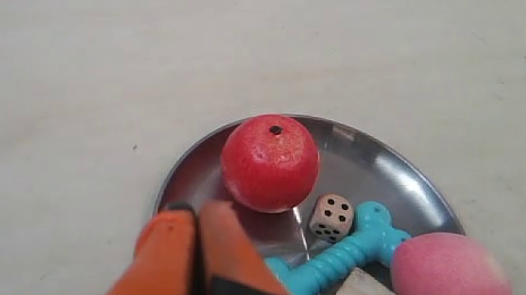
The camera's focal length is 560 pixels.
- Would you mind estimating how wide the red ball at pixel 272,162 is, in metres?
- Approximately 0.081 metres
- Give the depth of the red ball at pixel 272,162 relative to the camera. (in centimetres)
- Approximately 44.3 centimetres
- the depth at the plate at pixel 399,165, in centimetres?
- Approximately 51.6 centimetres
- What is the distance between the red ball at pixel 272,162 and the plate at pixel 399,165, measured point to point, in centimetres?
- Approximately 14.6 centimetres
